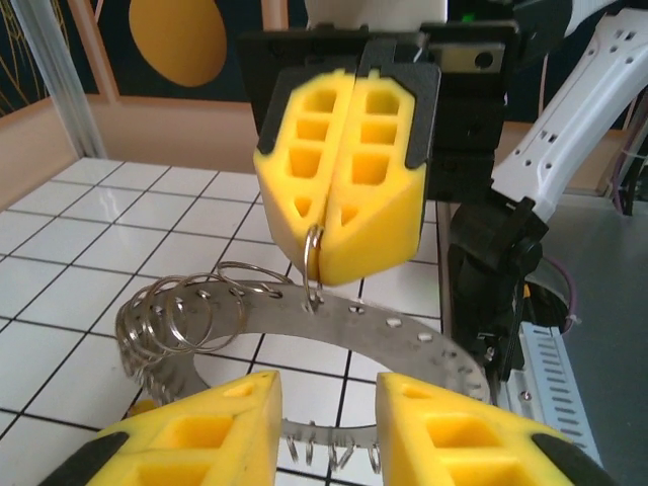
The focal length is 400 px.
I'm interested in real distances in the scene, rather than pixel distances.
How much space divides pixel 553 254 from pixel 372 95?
1.783 feet

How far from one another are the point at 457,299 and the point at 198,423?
1.464 feet

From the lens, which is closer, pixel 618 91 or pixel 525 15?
pixel 525 15

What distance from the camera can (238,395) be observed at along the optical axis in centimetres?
8.0

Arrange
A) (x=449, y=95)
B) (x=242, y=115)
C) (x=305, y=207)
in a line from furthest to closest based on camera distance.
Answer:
(x=242, y=115) → (x=449, y=95) → (x=305, y=207)

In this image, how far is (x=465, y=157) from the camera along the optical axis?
0.161 metres

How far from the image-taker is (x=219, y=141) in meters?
0.793

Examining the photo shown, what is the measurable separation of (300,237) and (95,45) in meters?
0.827

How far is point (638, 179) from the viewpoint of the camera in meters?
0.637

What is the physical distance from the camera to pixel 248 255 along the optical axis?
565 millimetres

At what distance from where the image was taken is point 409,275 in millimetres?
531

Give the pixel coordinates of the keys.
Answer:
(177, 319)

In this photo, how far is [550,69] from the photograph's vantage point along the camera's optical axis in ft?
1.958

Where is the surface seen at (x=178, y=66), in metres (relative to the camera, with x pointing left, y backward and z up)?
(0.260, -0.721, 0.325)

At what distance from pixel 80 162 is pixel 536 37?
32.60 inches

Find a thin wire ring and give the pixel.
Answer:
(313, 253)

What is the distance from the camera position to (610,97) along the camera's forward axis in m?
0.362

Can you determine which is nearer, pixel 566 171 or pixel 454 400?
pixel 454 400

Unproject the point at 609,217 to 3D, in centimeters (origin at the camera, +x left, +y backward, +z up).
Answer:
(-46.3, -64.0, 4.5)
